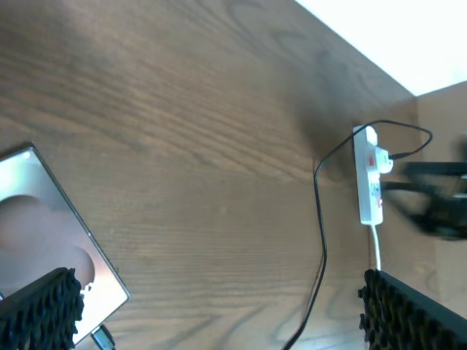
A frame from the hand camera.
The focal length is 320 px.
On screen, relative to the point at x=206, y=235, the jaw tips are lower.
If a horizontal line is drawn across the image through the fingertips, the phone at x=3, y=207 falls above it.
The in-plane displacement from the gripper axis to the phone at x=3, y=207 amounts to 6.9 in left and 2.2 in down.
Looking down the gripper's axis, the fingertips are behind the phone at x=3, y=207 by 5.4 in.
